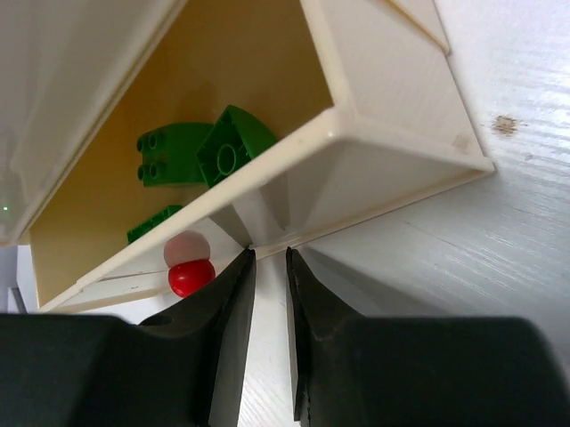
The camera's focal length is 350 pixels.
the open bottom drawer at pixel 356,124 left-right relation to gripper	Right
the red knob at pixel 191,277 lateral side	Left
